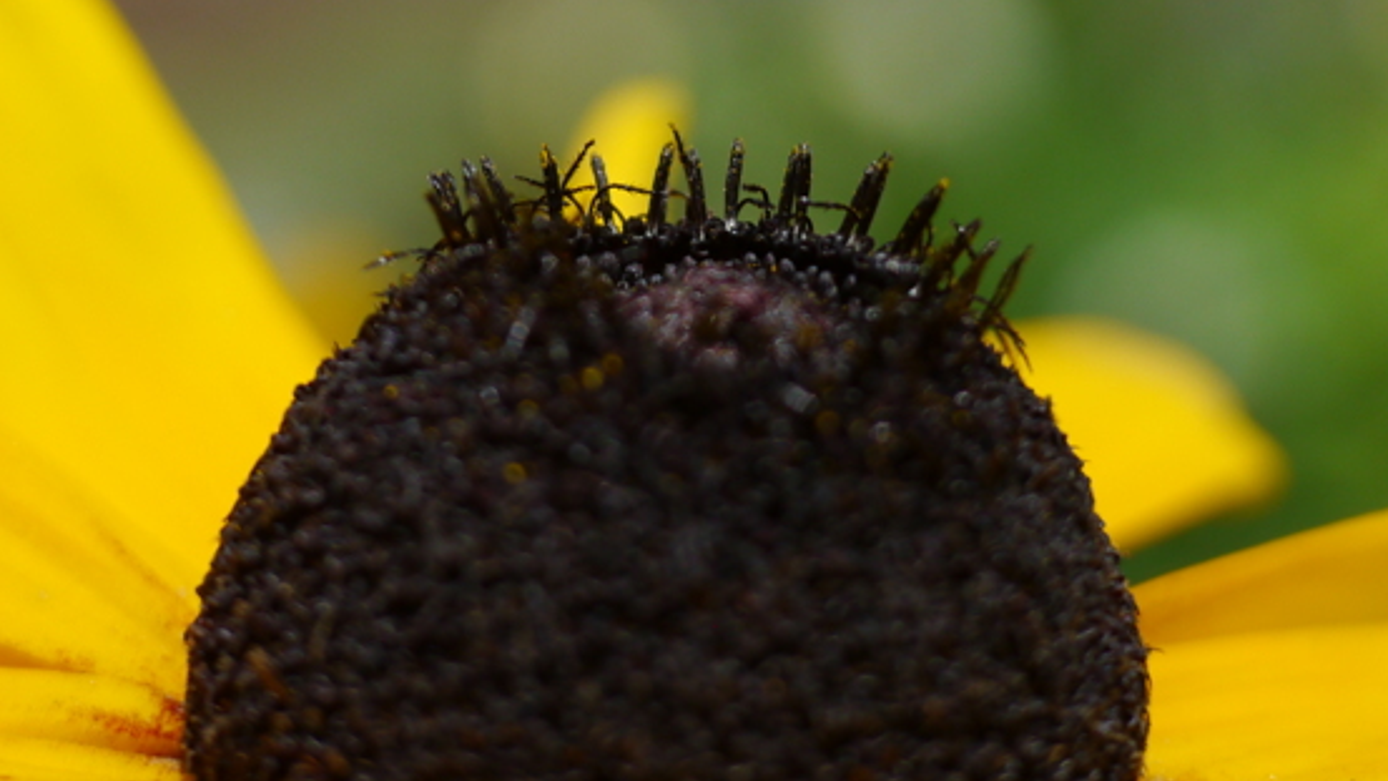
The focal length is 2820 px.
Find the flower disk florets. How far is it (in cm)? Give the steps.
Position in the image: (673, 591)
Edges: (219, 568), (1128, 614)
Size in the image = √((1128 − 219)² + (614 − 568)²) = 910 px
Real size ≈ 1.8 cm
Distance from the camera = focal length × real size / size in the image = 2820 × 1.8 / 910 = 5.6 cm
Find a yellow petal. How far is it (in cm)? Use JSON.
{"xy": [13, 156], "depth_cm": 7.3}
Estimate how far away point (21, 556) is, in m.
0.063
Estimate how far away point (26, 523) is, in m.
0.064
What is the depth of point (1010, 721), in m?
0.057
